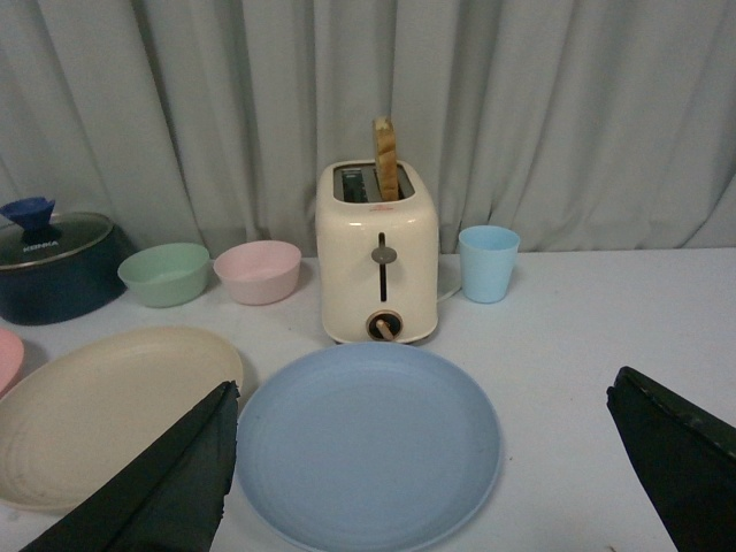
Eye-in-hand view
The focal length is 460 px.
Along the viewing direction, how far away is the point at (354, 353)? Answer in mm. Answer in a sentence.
The point at (354, 353) lies at roughly 488 mm from the camera.

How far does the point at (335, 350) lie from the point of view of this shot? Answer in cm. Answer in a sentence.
From the lens, the point at (335, 350) is about 48.6 cm away.

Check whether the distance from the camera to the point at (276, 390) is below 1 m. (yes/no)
yes

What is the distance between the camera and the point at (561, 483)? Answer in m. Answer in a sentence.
The camera is separated from the point at (561, 483) by 0.371 m.

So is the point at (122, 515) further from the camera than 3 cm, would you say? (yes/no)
yes

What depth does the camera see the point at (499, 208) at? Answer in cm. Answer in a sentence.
The point at (499, 208) has a depth from the camera of 66.7 cm.

